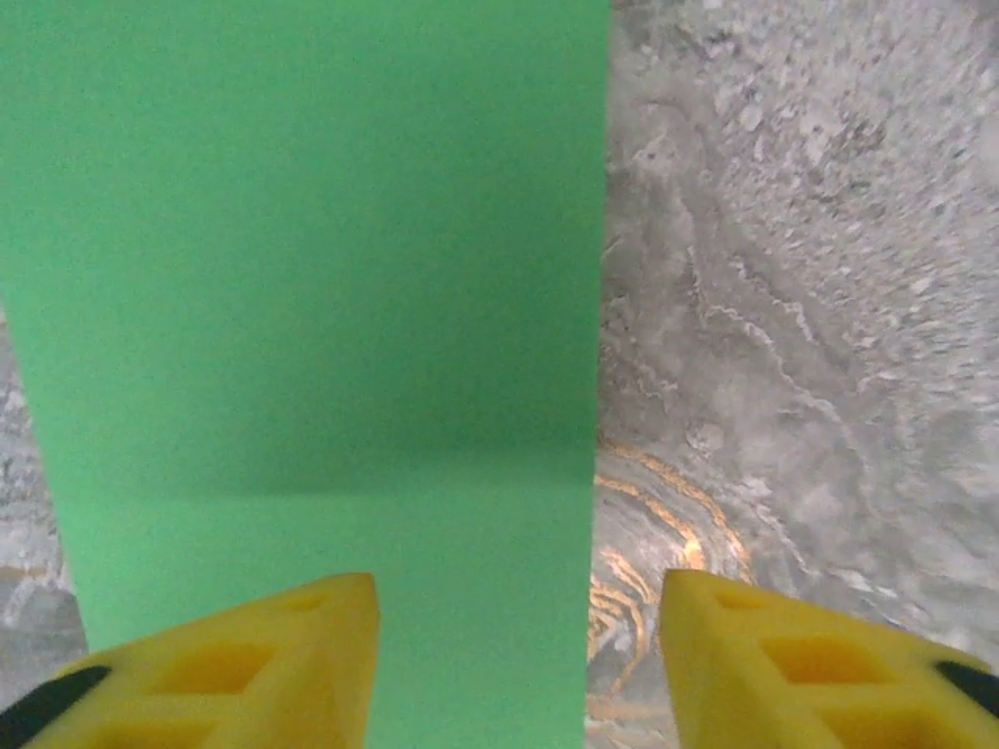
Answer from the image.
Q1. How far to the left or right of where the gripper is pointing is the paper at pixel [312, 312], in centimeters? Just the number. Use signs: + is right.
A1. -3.5

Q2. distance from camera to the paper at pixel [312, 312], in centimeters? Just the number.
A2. 10.6

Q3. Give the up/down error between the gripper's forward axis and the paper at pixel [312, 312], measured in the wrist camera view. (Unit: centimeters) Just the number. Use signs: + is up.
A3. 3.6

